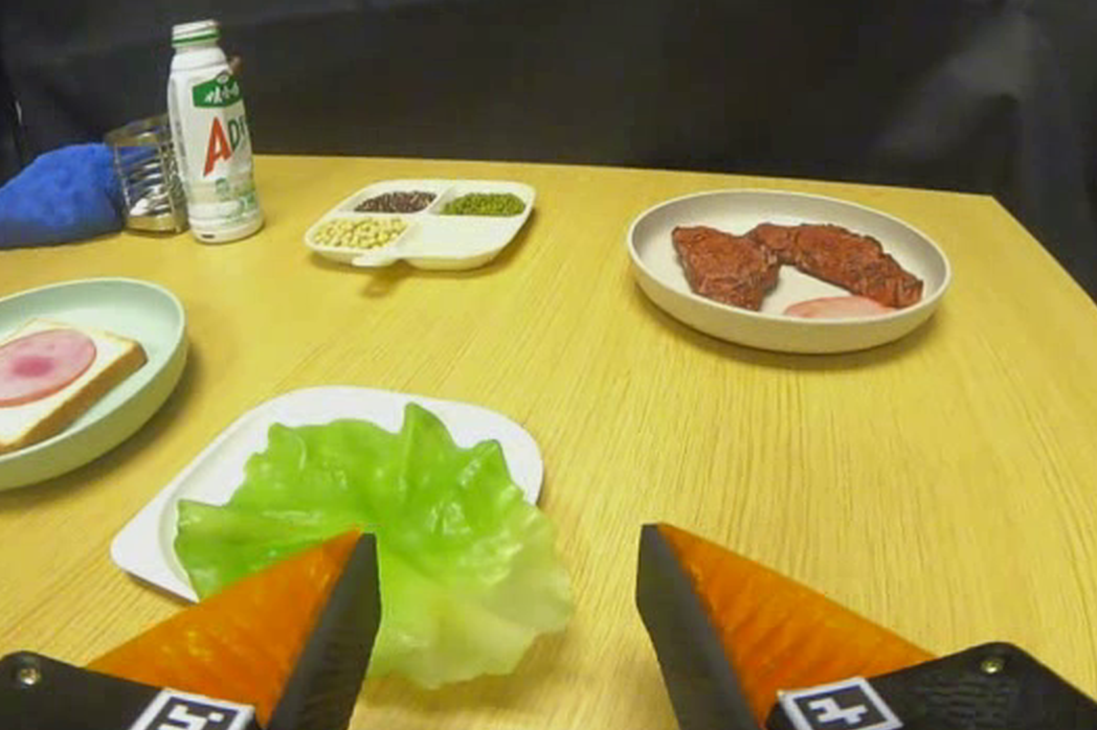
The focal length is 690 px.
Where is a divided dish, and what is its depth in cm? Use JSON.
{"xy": [426, 226], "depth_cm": 51.3}
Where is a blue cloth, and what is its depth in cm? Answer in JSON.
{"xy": [55, 197], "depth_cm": 53.9}
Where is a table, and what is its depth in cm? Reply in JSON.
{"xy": [993, 494], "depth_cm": 21.8}
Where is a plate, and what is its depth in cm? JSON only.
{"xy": [135, 316], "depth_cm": 37.2}
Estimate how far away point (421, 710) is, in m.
0.157
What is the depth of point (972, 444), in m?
0.252
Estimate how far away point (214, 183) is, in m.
0.517
